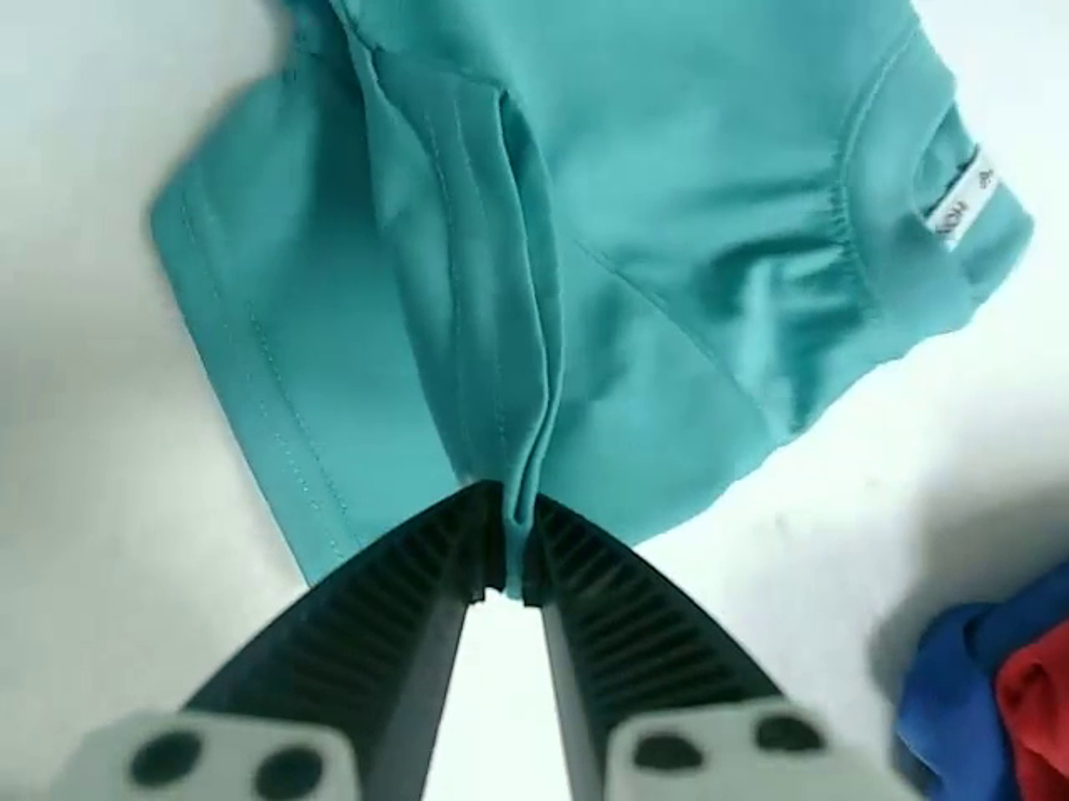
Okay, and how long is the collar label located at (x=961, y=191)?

Roughly 2.4 cm.

